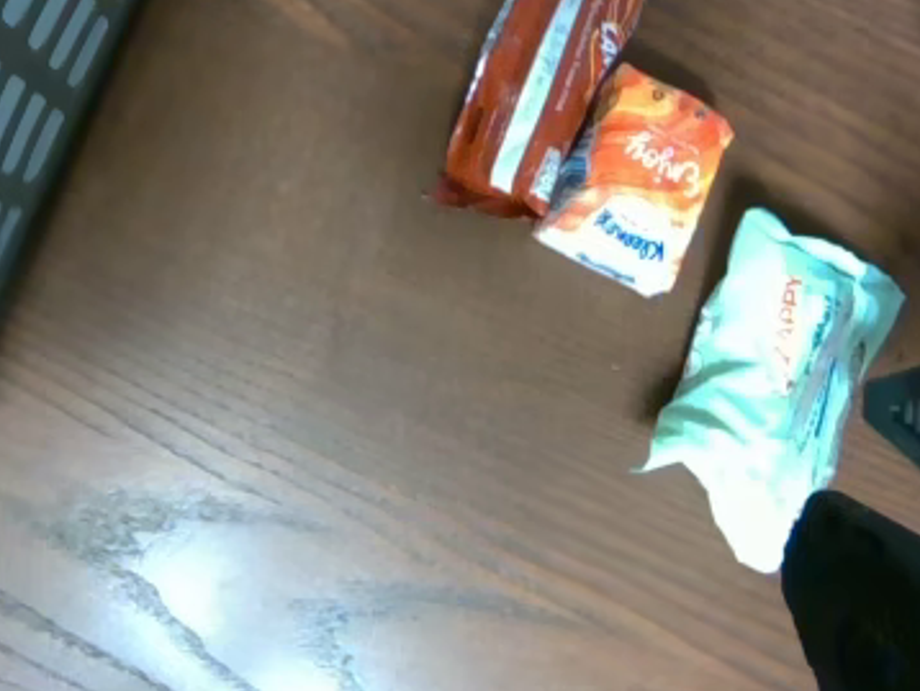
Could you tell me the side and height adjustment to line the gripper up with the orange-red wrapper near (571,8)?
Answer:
Right by 0.071 m and up by 0.014 m
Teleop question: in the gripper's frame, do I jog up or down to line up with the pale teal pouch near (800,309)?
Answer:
Down
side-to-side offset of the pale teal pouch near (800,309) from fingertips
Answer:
Right by 0.159 m
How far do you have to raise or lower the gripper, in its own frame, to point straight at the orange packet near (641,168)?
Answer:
Down by 0.037 m
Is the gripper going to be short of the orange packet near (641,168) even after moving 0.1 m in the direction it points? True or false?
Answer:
True
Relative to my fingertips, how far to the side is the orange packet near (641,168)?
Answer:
Right by 0.095 m
